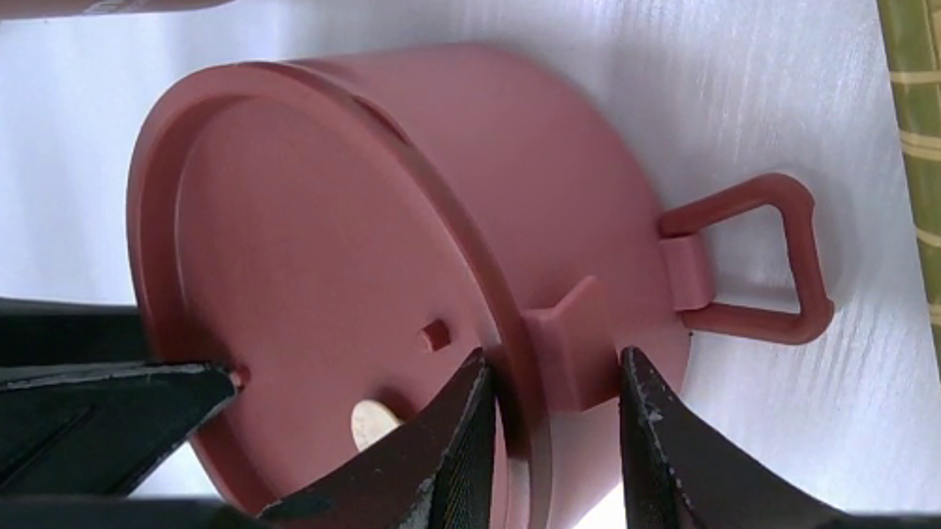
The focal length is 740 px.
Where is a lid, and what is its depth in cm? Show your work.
Location: (305, 254)
Endpoints: (184, 80), (373, 404)
Apparent size = sqrt((373 - 184)**2 + (404 - 80)**2) = 375 px
True size ~ 8.9 cm
Distance = focal length * true size / apparent size = 740 * 8.9 / 375 = 17.6 cm
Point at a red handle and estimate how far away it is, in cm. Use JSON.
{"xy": [780, 192], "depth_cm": 15.6}
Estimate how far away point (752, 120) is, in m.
0.16
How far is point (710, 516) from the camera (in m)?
0.07
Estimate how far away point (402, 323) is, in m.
0.17
